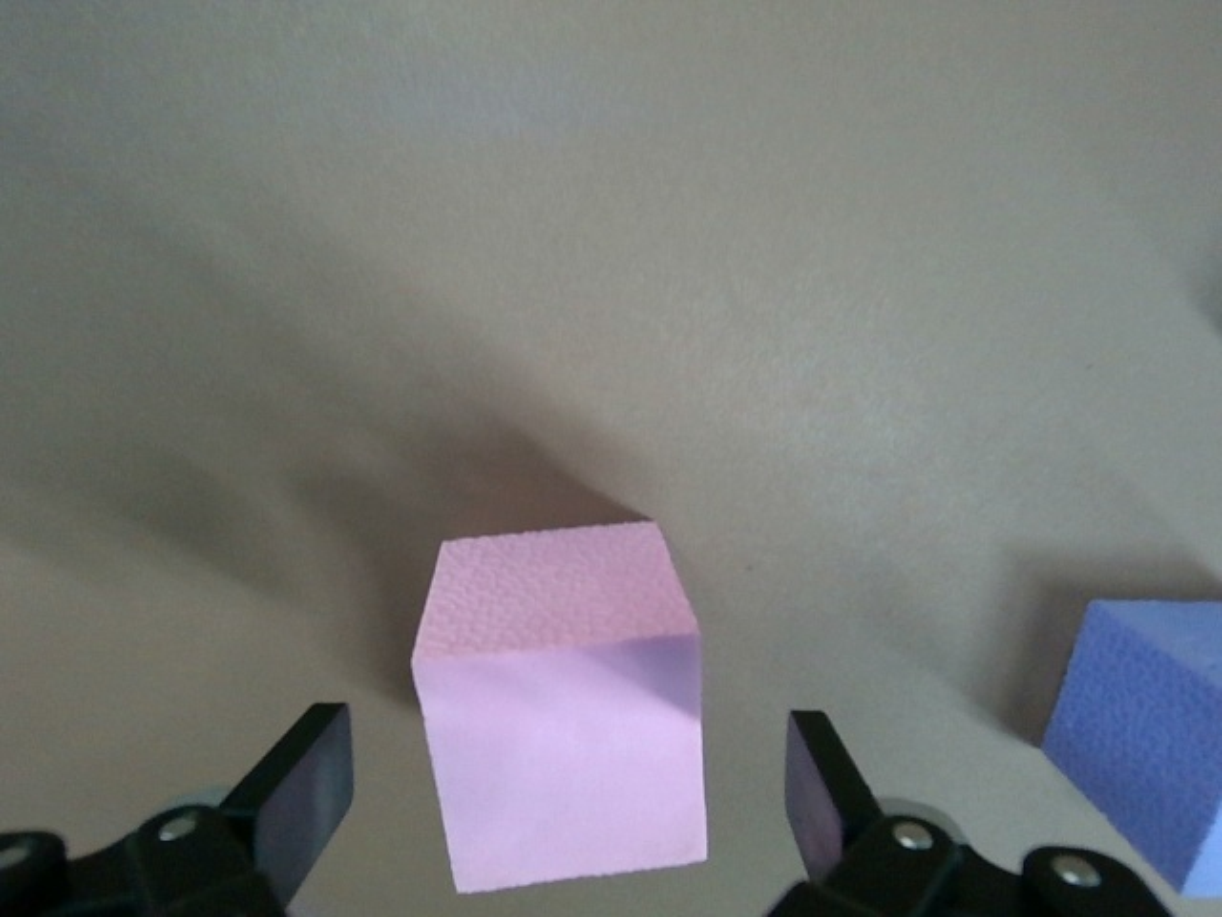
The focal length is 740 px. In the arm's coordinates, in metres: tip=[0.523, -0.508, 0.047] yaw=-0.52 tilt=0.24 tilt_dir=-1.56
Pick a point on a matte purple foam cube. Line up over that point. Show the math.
Matte purple foam cube: pixel (558, 640)
Going straight down, the gripper lands at: (570, 746)
Error right in the picture ~ -0.002 m
Error up in the picture ~ 0.033 m
Picture right, in the arm's axes = (cos(yaw), sin(yaw)) = (cos(-0.52), sin(-0.52)) = (0.868, -0.497)
Picture up, in the arm's axes = (-sin(yaw), cos(yaw)) = (0.497, 0.868)
Move = error right * picture right + error up * picture up = -0.002 * (0.868, -0.497) + 0.033 * (0.497, 0.868) = (0.015, 0.030) m
Goal = tip + move = (0.523, -0.508) + (0.015, 0.030) = (0.538, -0.478) m
Length of the move = sqrt(0.015**2 + 0.030**2) = 0.034 m
Lined up before the move (within 0.02 m)? 0.034 >= 0.02, so no
